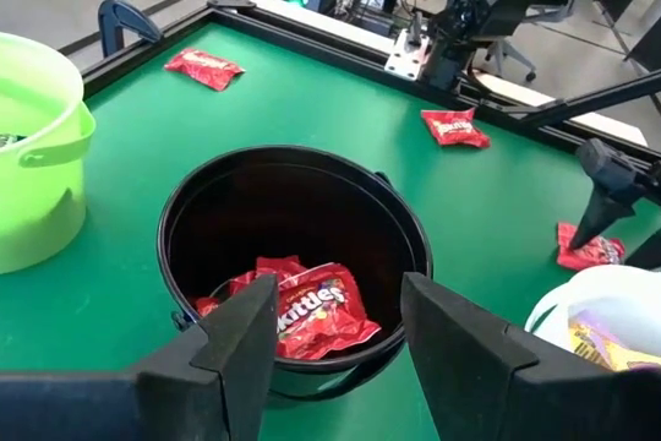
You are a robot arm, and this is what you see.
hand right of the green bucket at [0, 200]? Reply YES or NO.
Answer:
YES
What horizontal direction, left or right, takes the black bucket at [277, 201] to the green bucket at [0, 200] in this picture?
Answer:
Left
